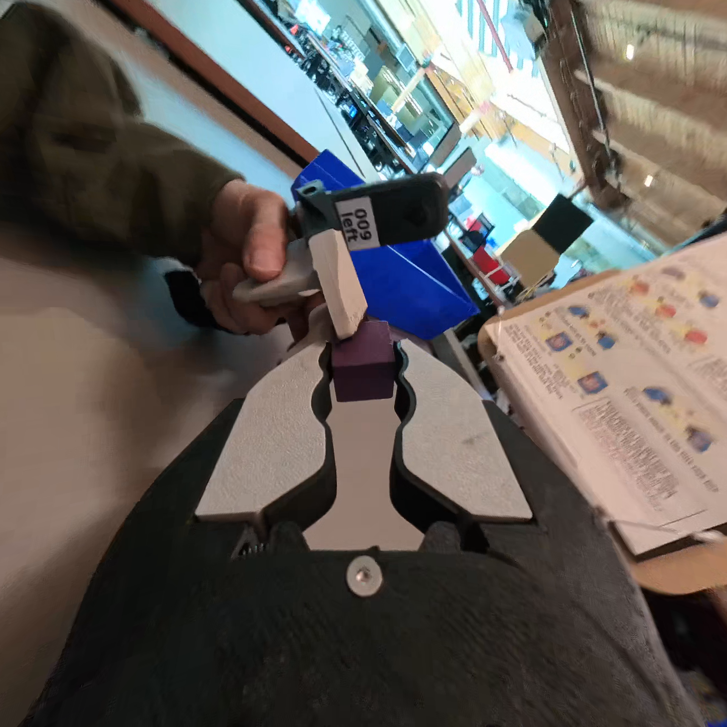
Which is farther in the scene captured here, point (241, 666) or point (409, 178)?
point (409, 178)

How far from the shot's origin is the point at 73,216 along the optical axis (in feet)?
0.591

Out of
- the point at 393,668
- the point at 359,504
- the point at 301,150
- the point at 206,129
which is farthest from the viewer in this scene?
the point at 301,150

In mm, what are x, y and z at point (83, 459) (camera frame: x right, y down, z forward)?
(-132, 45, 144)

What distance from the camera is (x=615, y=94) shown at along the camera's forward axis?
4165 millimetres

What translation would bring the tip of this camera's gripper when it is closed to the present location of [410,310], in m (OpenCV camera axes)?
(0.072, -0.074, 0.327)

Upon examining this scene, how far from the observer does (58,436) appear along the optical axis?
14.3 centimetres

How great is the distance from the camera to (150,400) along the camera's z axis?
0.588 feet

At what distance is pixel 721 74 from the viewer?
319.5 cm

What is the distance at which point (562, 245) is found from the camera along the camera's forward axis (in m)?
1.709

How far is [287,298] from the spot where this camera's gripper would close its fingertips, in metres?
0.076

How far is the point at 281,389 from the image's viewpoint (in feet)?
0.320

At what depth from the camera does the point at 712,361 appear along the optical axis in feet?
1.109

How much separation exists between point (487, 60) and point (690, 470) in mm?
6790

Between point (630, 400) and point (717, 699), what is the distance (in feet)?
11.770

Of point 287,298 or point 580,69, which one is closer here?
point 287,298

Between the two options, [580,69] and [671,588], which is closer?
[671,588]

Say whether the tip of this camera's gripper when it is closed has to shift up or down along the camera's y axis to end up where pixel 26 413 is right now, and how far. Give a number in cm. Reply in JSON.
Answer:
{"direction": "down", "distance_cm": 3.1}

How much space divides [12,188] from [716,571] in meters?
0.589

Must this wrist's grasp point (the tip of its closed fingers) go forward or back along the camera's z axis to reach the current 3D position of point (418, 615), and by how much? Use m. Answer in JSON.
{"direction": "back", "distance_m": 0.099}

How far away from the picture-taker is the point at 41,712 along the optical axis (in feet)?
0.132

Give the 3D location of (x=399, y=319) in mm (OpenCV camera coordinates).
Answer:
(57, -71, 485)

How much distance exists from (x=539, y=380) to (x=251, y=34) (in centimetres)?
141.7

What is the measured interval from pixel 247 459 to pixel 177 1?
3.029 ft

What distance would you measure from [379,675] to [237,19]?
1516 mm

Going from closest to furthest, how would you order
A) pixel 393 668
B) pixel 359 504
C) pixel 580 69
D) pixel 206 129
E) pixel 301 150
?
pixel 393 668
pixel 359 504
pixel 206 129
pixel 301 150
pixel 580 69

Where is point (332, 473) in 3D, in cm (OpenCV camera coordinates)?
(-0.8, 2.7, 7.5)
